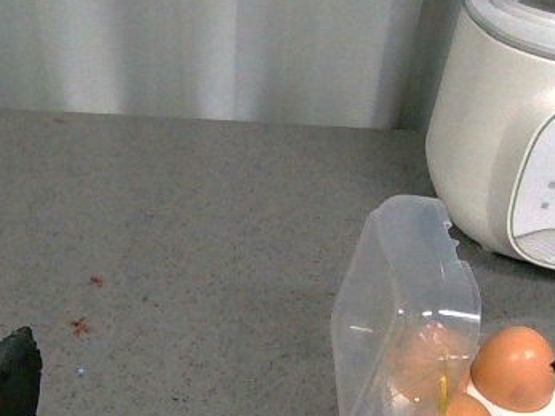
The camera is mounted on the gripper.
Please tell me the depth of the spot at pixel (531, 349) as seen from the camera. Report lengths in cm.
about 33.4 centimetres
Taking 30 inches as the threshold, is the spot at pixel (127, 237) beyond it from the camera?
no
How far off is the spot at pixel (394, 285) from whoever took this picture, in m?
about 0.254 metres
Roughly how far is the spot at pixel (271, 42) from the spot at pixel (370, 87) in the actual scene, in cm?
about 11.8 centimetres
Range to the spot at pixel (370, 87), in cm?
about 69.9 centimetres
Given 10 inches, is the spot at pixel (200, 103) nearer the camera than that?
no
